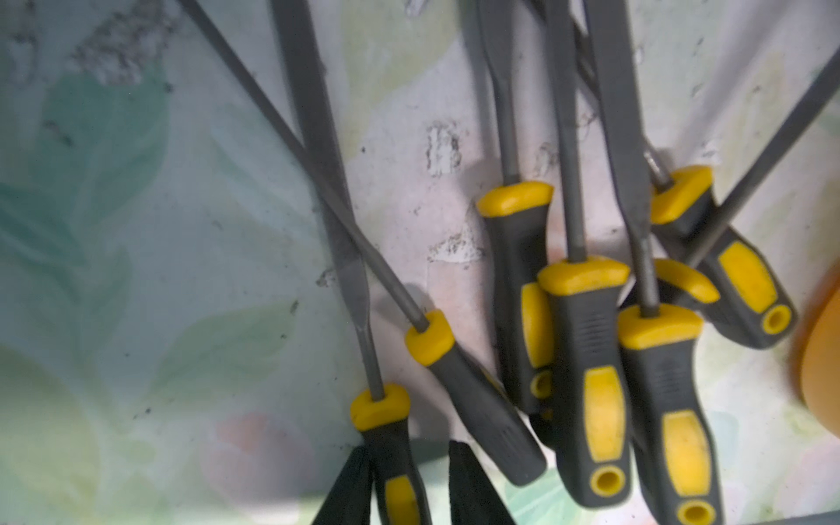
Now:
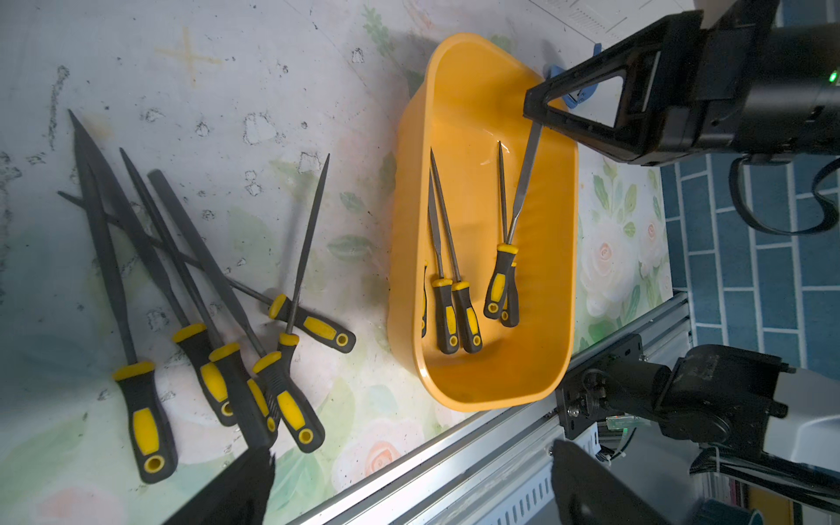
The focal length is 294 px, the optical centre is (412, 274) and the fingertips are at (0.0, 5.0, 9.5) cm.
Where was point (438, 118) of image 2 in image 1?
out of view
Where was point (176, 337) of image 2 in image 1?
[484, 203]
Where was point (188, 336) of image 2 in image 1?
[514, 210]
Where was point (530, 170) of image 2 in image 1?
out of view
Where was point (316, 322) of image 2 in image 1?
[746, 261]
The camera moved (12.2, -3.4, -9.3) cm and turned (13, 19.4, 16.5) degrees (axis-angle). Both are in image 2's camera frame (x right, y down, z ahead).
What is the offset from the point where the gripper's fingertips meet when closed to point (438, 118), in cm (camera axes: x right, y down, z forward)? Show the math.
Same point in image 1: out of view, so can't triangulate
Depth: about 25.9 cm
Right of the camera: about 2.2 cm
Down from the camera: about -12.9 cm
From the fingertips = (right, down, depth) - fingertips = (2.2, -12.9, 25.9) - (0.0, 5.0, 9.5) = (2.2, -17.9, 16.4) cm
Between the fingers? no
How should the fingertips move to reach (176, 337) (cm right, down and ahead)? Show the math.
Same point in image 1: (484, 203)
Lens distortion: small
With the camera's turn undone = (484, 203) rotated by (-13, -19.4, -16.5) degrees = (371, 269)
Shift in x = 371 - 176 = 195 px
Pixels from centre = 371 - 412 = -41 px
Depth = (focal length * move right - pixels from centre * move ahead) / shift = (294 * 12.2 - (-41) * (-9.3)) / 195 = (3586.8 - 381.3) / 195 = 3205.5 / 195 = 16.4 cm
Right of the camera: about -13.2 cm
Down from the camera: about 3.3 cm
From the fingertips = (right, down, depth) - fingertips = (-13.2, 3.3, 16.4) - (0.0, 5.0, 9.5) = (-13.2, -1.7, 6.9) cm
Between the fingers? no
